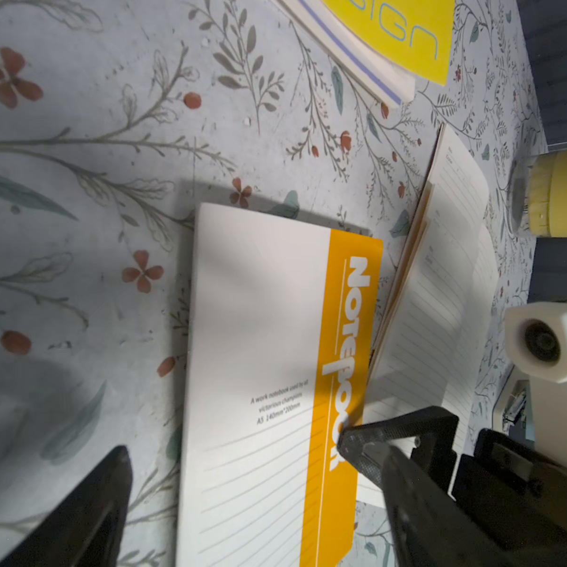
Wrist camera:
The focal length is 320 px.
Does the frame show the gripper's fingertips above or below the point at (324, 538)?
Above.

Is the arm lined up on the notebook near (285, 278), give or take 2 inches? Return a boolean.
True

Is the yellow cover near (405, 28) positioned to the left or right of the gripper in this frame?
Right.

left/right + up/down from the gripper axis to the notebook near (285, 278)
0.6 inches right / 0.8 inches up.

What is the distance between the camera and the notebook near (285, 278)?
Roughly 6.0 inches.

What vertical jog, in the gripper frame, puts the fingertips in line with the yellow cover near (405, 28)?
4.9 inches up.

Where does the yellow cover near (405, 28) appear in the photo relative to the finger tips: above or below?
Above.

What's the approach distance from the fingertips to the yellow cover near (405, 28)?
Roughly 5.6 inches.

